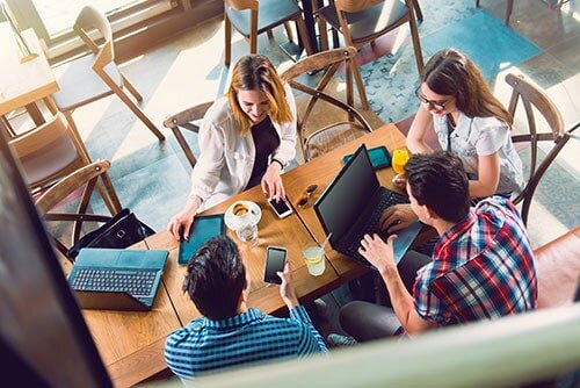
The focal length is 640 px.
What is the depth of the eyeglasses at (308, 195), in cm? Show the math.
Edge pixels: (315, 184), (299, 206)
Real size ≈ 10.9 cm
Apparent size = √((315 - 299)² + (206 - 184)²) = 27 px
Distance from the camera = focal length × real size / apparent size = 640 × 10.9 / 27 = 258.4 cm
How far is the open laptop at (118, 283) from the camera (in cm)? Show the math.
Edge pixels: (68, 277), (161, 280)
Real size ≈ 33.6 cm
Apparent size = √((161 - 68)² + (280 - 277)²) = 93 px
Distance from the camera = focal length × real size / apparent size = 640 × 33.6 / 93 = 231.2 cm
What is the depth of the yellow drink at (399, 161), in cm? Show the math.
Edge pixels: (403, 148), (397, 174)
Real size ≈ 10.7 cm
Apparent size = √((403 - 397)² + (174 - 148)²) = 27 px
Distance from the camera = focal length × real size / apparent size = 640 × 10.7 / 27 = 253.6 cm
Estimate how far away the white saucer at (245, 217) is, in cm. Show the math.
Edge pixels: (224, 215), (261, 215)
Real size ≈ 14.5 cm
Apparent size = 261 - 224 = 37 px
Distance from the camera = focal length × real size / apparent size = 640 × 14.5 / 37 = 250.8 cm
